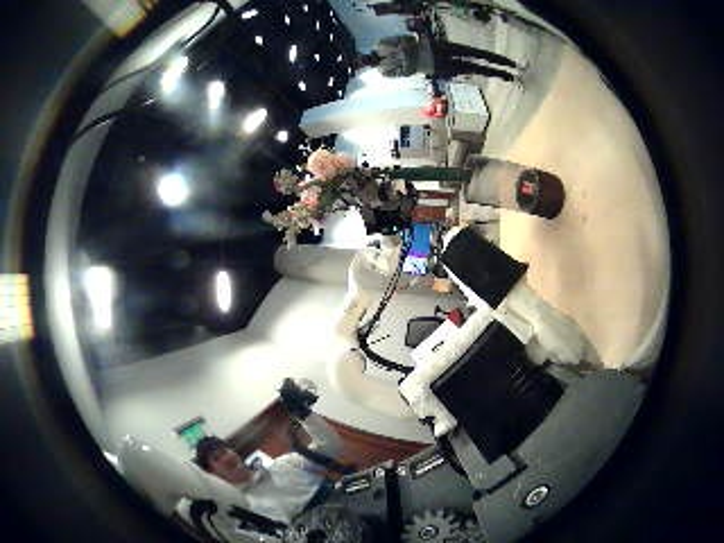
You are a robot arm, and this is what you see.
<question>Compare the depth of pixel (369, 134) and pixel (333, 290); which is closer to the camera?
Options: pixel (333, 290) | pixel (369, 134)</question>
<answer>pixel (333, 290)</answer>
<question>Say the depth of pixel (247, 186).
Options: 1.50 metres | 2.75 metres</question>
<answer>2.75 metres</answer>
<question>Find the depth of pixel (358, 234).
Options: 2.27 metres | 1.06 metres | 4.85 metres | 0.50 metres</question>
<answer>4.85 metres</answer>
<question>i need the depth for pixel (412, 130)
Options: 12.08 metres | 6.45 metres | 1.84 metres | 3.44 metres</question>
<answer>3.44 metres</answer>
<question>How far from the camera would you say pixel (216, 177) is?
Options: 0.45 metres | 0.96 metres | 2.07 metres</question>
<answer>2.07 metres</answer>
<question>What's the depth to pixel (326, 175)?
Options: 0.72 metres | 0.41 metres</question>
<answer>0.41 metres</answer>
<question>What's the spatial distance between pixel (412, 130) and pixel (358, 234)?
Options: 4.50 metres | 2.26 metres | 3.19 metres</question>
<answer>3.19 metres</answer>
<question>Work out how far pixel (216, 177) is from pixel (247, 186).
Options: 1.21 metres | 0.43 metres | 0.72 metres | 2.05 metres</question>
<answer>0.72 metres</answer>
